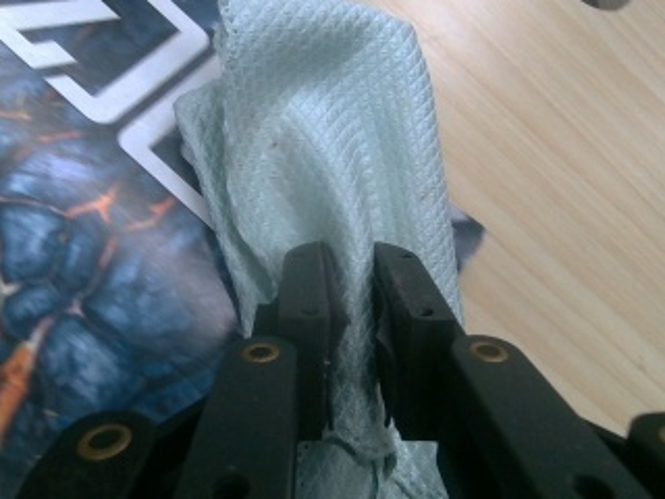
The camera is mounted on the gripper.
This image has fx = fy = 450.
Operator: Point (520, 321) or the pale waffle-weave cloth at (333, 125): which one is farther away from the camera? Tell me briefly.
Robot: Looks like point (520, 321).
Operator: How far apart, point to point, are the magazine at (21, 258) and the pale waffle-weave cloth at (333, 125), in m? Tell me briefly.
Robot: I'd say 0.075 meters.
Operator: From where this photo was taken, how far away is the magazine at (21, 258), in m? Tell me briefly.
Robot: Maybe 0.095 meters.
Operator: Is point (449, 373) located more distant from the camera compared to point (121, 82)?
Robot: no
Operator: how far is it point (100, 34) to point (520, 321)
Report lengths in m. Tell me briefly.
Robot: Roughly 0.147 meters in a straight line.
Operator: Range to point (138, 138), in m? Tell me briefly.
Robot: Somewhere near 0.110 meters.
